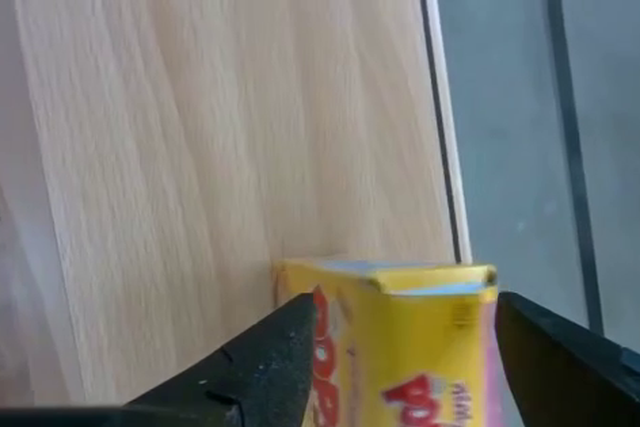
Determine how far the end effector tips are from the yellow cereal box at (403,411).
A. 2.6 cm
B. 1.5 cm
A
